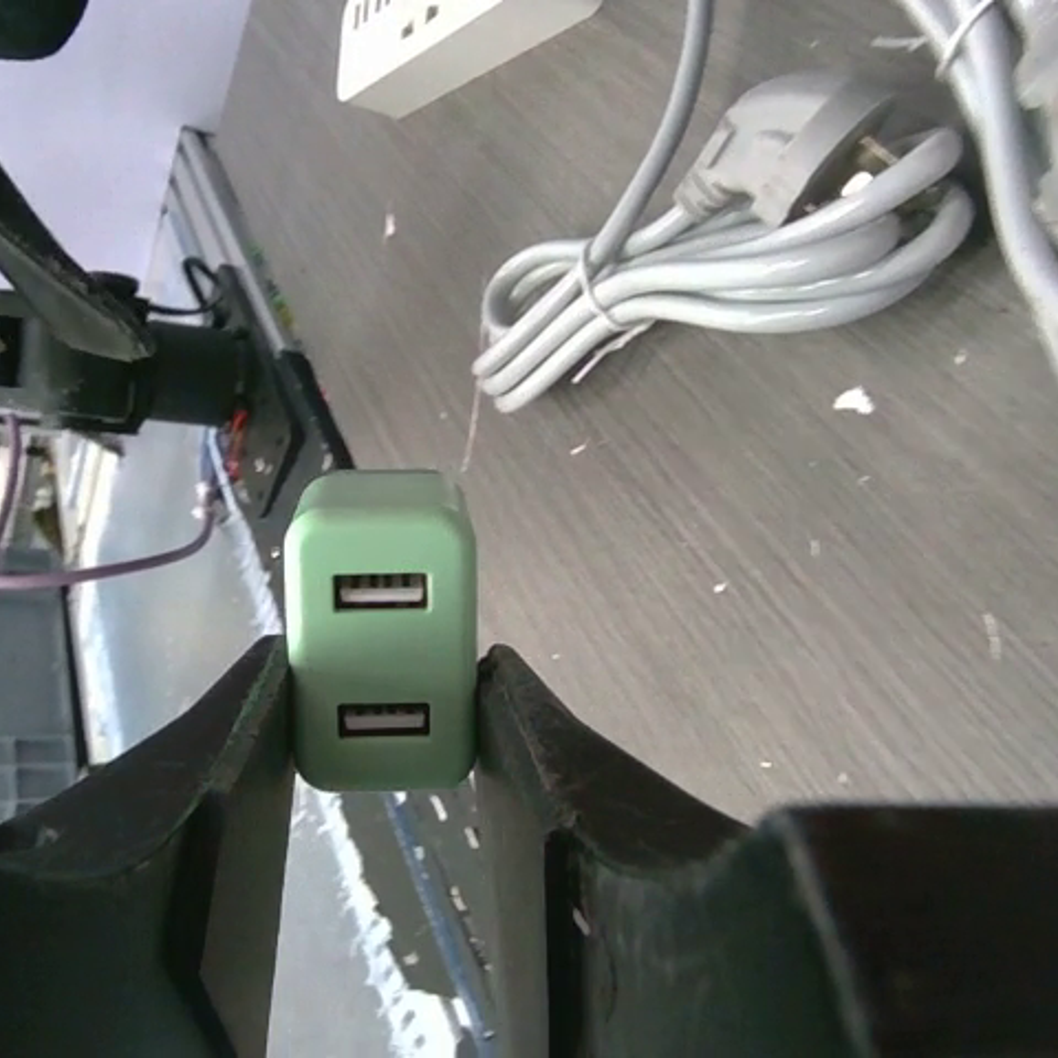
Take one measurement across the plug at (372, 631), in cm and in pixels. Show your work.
Real span ≈ 2.5 cm
Endpoints: (287, 631), (477, 631)
Apparent span = 477 - 287 = 190 px
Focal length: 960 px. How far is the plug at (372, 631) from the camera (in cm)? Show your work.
Distance from the camera = focal length × real span / apparent span = 960 × 2.5 / 190 = 12.6 cm
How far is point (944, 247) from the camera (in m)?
0.195
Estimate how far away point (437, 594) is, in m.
0.125
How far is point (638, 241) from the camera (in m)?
0.262
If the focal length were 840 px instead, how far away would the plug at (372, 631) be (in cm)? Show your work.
Distance from the camera = focal length × real span / apparent span = 840 × 2.5 / 190 = 11.1 cm
